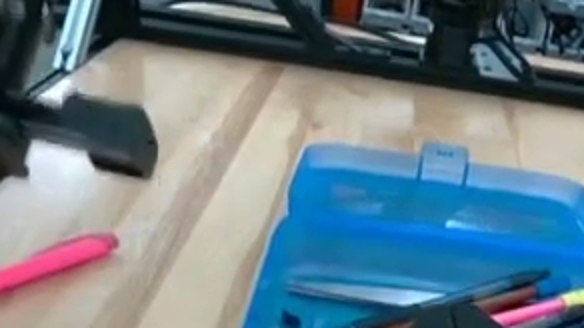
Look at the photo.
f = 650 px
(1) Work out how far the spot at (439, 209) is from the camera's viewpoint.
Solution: 460 millimetres
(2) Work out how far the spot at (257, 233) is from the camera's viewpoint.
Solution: 419 millimetres
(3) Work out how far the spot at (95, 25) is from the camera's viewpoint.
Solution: 708 millimetres
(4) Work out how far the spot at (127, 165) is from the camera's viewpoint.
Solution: 312 millimetres
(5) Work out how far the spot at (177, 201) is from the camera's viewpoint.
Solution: 447 millimetres
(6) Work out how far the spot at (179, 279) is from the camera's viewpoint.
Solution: 373 millimetres
